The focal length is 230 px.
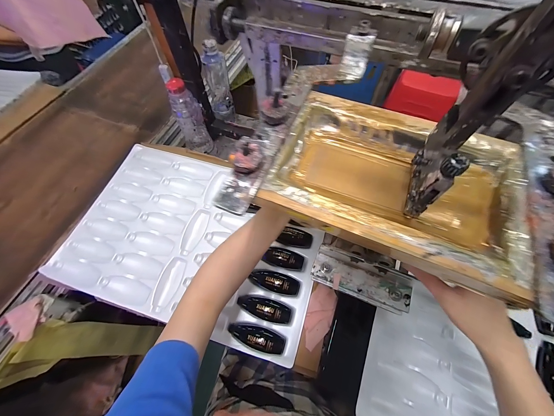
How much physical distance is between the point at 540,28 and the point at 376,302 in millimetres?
304

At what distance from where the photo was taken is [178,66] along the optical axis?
19.82 inches

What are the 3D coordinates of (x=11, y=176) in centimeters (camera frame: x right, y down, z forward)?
(-82.4, -9.8, 72.6)

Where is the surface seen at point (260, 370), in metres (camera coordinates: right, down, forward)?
(-0.039, 0.392, 0.566)

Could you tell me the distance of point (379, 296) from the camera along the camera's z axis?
327mm

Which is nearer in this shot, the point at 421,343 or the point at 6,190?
the point at 421,343

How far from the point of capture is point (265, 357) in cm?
40.6

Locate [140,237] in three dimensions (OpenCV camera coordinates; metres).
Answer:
(-0.313, 0.068, 0.534)

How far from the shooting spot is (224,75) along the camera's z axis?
0.59m

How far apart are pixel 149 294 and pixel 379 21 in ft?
1.93

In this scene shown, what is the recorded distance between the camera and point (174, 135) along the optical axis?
2.609 feet

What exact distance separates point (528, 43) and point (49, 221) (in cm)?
91.3

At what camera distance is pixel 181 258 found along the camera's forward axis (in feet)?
1.65

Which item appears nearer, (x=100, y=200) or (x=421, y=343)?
(x=421, y=343)

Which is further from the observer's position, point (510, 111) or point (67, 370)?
point (67, 370)

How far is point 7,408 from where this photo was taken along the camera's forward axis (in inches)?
21.94

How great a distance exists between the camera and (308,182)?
9.92 inches

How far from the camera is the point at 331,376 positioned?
58.0cm

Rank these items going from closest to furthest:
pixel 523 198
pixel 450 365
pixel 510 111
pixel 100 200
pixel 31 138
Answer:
1. pixel 523 198
2. pixel 510 111
3. pixel 450 365
4. pixel 100 200
5. pixel 31 138

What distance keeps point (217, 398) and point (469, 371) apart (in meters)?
0.51

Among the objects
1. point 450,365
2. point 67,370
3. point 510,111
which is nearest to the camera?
point 510,111

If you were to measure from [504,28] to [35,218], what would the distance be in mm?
946

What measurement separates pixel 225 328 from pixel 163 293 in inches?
5.82
